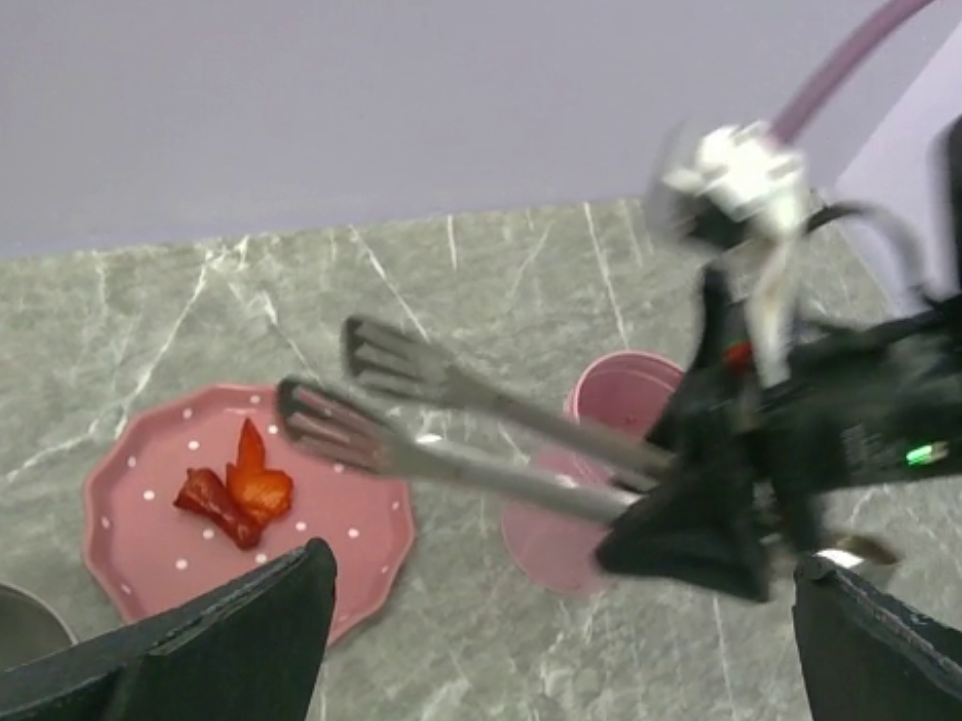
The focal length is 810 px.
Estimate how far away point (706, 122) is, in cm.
79.3
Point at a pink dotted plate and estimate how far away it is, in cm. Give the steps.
Position in the image: (155, 557)
Opposite edges: (84, 490), (413, 527)
Size in pixels = √((413 - 84)² + (527 - 490)²) = 331 px
Real size ≈ 19.8 cm
Depth = focal length × real size / size in pixels = 810 × 19.8 / 331 = 48.5 cm
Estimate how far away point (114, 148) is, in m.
0.54
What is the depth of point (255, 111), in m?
0.56
